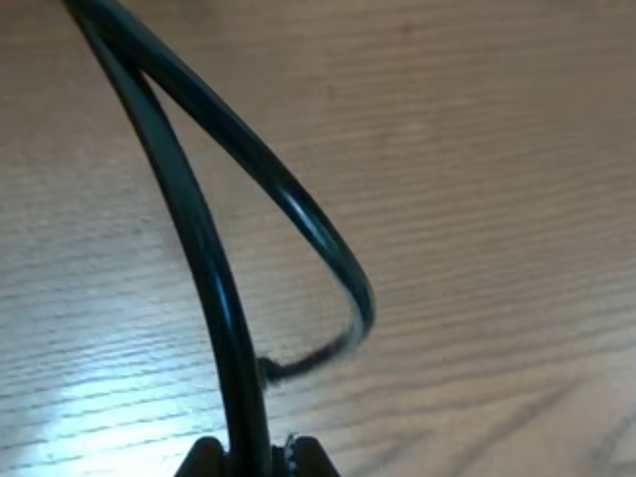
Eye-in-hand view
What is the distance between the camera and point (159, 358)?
0.222 m
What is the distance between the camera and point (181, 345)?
0.225 m
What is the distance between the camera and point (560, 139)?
0.282 m
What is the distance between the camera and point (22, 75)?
0.190 m
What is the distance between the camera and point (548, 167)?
0.281 m
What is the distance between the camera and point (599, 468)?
0.325 m
